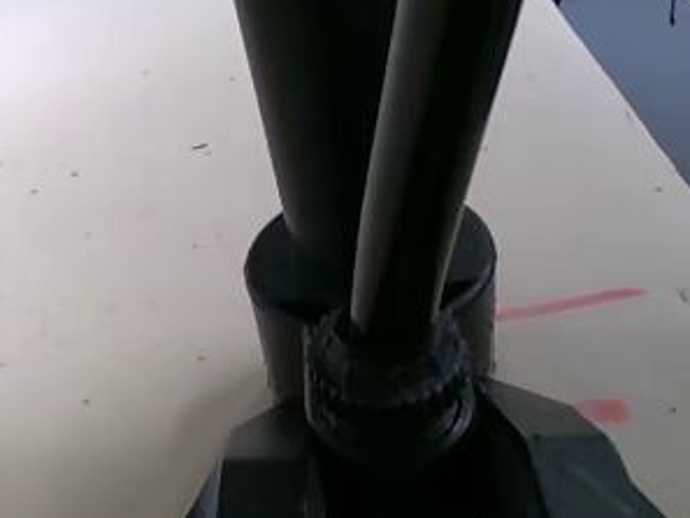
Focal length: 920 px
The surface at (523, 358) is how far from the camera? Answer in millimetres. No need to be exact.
122
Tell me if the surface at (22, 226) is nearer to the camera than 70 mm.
nope
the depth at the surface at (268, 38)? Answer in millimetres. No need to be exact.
70
